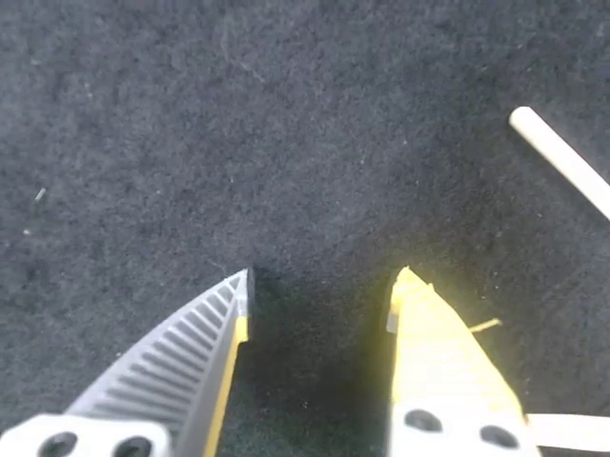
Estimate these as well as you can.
> Who's closer to the camera, the surface at (550, 427) or the surface at (312, 89)?
a: the surface at (550, 427)
b: the surface at (312, 89)
b
> What is the distance between the camera and the surface at (83, 47)?
a: 11.3cm
b: 46.3cm
c: 28.9cm
d: 18.0cm
a
> Check whether the surface at (462, 441) lies at a greater depth than the surface at (368, 132).
a: Yes
b: No
b
